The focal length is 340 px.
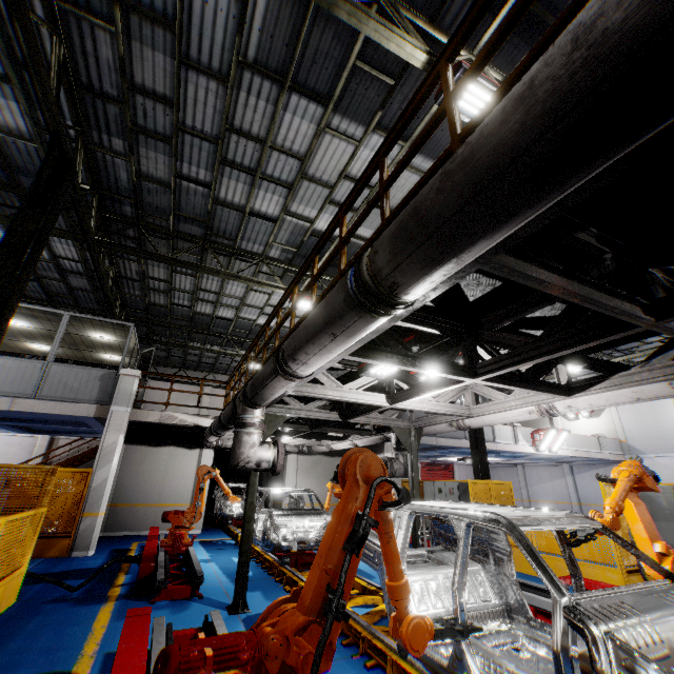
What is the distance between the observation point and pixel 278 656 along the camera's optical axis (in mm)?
2008

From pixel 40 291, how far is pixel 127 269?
5071 millimetres

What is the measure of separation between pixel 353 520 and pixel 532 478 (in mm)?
31798

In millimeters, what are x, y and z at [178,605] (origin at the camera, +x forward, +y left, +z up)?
(6012, 2827, -4781)

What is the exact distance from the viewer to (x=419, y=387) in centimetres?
554

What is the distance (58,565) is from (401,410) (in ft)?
31.0

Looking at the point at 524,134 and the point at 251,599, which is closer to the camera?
the point at 524,134

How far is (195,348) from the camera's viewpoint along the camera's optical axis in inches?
669

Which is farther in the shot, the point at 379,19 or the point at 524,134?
the point at 379,19

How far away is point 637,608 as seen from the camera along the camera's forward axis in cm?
251

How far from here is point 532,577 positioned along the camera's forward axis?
332 inches

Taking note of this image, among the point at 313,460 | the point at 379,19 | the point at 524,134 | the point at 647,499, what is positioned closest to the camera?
the point at 524,134

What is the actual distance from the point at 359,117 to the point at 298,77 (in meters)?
1.43

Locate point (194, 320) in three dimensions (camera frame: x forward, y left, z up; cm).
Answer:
(1656, 701, 80)

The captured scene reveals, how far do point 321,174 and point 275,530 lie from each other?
8845mm

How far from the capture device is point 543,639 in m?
3.92

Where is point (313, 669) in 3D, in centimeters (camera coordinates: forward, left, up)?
(192, 13, -189)

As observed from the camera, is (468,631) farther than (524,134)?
Yes

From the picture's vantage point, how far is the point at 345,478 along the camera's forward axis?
2623mm

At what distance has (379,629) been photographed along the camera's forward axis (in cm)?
469

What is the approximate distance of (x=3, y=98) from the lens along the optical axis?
22.8 feet

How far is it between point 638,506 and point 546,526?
288cm

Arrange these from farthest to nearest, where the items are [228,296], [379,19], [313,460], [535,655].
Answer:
[313,460], [228,296], [379,19], [535,655]
